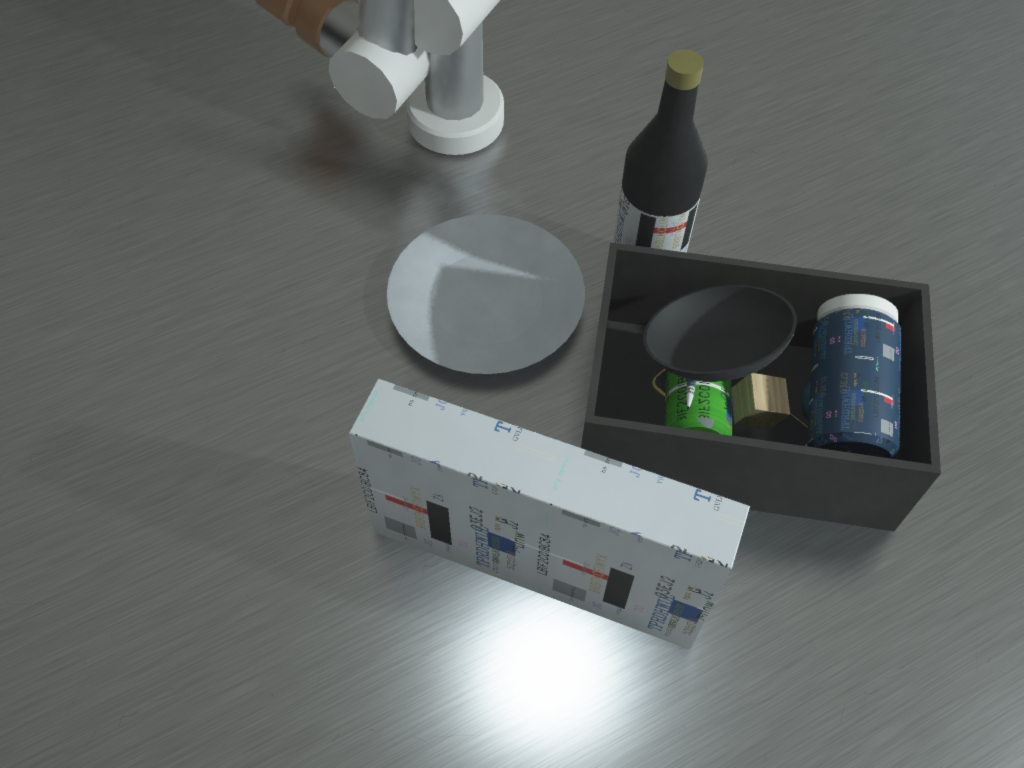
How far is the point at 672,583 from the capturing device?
2.645 feet

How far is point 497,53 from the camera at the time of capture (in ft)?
4.282

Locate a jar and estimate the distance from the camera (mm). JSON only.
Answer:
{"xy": [856, 377], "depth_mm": 903}

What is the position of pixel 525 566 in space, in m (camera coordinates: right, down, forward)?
(0.012, 0.157, 0.892)

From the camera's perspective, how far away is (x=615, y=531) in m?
0.768

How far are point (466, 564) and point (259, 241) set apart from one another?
44.6 centimetres

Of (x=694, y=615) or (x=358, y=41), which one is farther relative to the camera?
(x=358, y=41)

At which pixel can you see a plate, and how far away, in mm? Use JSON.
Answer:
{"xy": [485, 294], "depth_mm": 1103}

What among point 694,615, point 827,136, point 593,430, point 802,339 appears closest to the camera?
point 694,615

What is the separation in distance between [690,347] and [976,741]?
1.355 feet

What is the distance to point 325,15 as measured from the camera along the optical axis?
112.8 cm

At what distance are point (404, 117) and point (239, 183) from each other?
21.2 cm

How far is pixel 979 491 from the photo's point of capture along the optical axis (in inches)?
39.09

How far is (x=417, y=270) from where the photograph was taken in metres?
1.110

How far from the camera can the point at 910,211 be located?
1.176 meters

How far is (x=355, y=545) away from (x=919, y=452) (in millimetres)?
510

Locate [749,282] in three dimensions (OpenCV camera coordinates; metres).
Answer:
(0.228, -0.098, 0.999)

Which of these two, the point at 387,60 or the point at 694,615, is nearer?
the point at 694,615

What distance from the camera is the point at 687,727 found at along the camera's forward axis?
874mm
